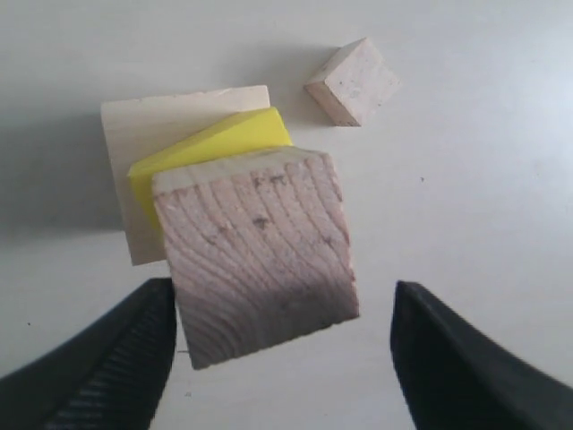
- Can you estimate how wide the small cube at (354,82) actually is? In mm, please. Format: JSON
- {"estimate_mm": 51}
